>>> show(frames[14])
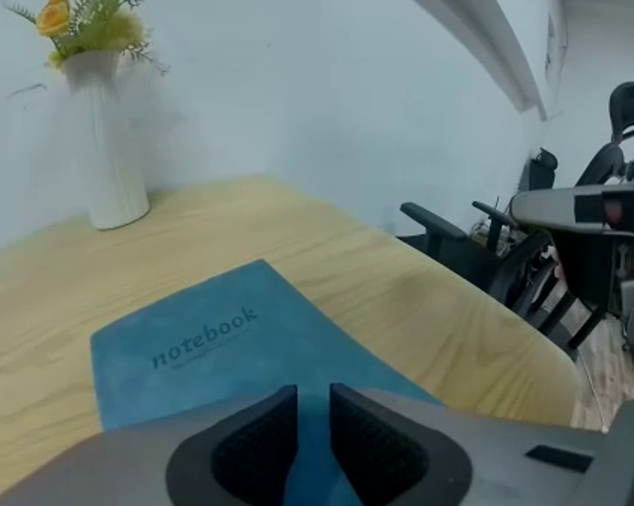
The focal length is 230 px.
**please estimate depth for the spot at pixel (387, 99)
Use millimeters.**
The spot at pixel (387, 99) sits about 626 millimetres away.

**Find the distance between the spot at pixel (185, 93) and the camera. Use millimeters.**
The camera is 349 millimetres from the spot at pixel (185, 93).

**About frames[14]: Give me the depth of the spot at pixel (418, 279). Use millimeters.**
Roughly 212 millimetres.

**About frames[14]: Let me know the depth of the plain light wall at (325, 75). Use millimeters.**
The depth is 490 millimetres.

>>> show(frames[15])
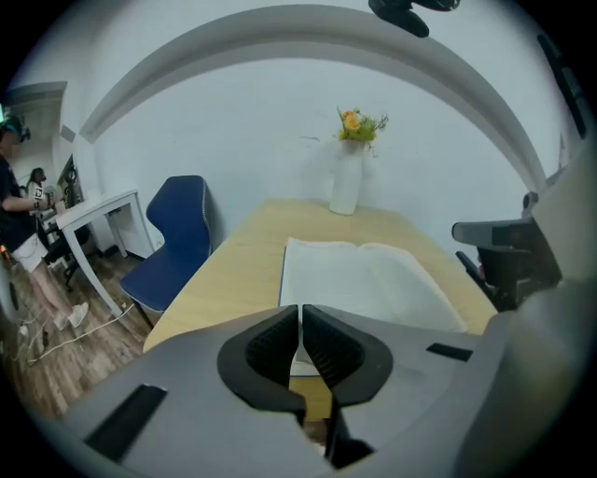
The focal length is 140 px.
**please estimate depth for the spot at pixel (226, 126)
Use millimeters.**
482 millimetres.

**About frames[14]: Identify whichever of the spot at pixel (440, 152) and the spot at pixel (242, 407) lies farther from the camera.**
The spot at pixel (440, 152).

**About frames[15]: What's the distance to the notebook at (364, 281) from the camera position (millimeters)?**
Roughly 202 millimetres from the viewpoint.

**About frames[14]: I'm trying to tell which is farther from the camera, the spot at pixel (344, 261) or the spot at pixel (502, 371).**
The spot at pixel (344, 261), I'd say.

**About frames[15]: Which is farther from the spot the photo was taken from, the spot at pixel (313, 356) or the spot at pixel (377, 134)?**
The spot at pixel (377, 134) is more distant.

